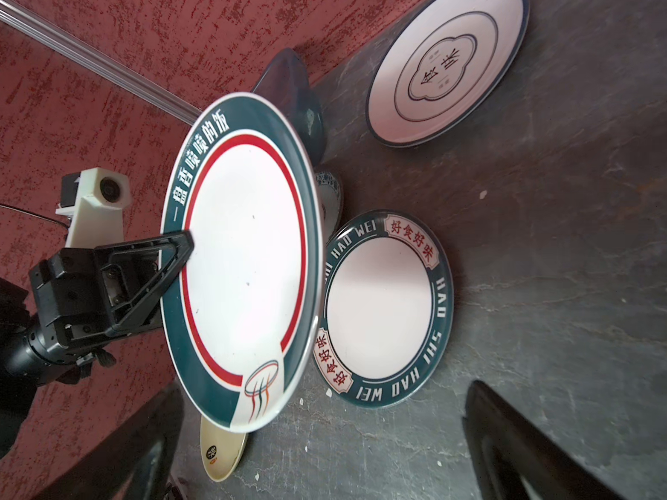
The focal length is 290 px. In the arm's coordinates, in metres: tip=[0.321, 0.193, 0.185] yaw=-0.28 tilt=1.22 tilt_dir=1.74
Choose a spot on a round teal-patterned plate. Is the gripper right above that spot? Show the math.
Round teal-patterned plate: pixel (243, 298)
Where the gripper would land: (512, 410)
Offset right in the picture: about -0.077 m
Offset up in the picture: about 0.056 m
Picture right, in the arm's axes = (cos(yaw), sin(yaw)) = (cos(-0.28), sin(-0.28)) = (0.961, -0.276)
Picture up, in the arm's axes = (-sin(yaw), cos(yaw)) = (0.276, 0.961)
Move = offset right * picture right + offset up * picture up = -0.077 * (0.961, -0.276) + 0.056 * (0.276, 0.961) = (-0.059, 0.075) m
New position = tip + move = (0.321, 0.193) + (-0.059, 0.075) = (0.262, 0.268) m
Distance to move = sqrt((-0.059)^2 + 0.075^2) = 0.095 m
Lined up (within 0.02 m)? 0.095 >= 0.02, so no
